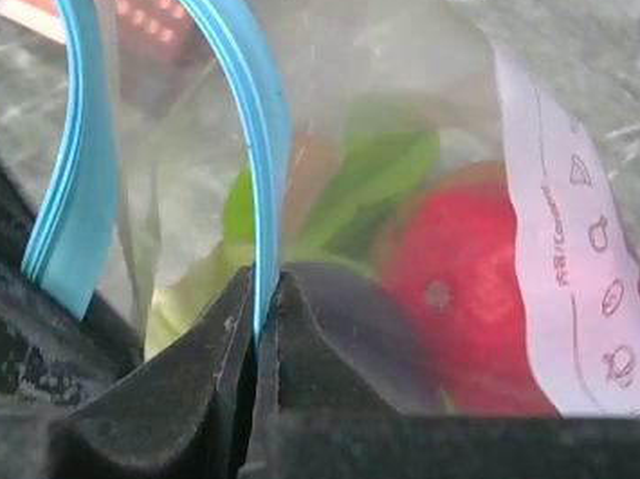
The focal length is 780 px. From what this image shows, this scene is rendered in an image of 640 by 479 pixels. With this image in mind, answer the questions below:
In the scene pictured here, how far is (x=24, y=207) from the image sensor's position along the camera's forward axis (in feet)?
0.47

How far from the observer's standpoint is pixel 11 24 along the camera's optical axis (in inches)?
18.92

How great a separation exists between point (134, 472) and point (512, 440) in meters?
0.02

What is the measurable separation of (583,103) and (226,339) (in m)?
0.30

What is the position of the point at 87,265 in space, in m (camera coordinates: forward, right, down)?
(0.143, -0.043, 0.005)

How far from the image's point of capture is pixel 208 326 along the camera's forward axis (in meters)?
0.11

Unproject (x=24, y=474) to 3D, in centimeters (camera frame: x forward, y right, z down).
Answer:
(3.2, -1.2, 1.0)

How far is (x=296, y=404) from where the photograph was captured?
0.08 m

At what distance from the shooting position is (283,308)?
11.9cm

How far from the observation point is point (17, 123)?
0.47 meters

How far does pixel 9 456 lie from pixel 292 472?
1.2cm

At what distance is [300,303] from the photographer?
0.12 m

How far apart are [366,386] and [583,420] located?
57mm

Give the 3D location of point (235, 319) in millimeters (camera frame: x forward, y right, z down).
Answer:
(114, -12, 11)

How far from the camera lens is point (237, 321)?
11.2cm

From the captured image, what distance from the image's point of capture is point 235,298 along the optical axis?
124mm
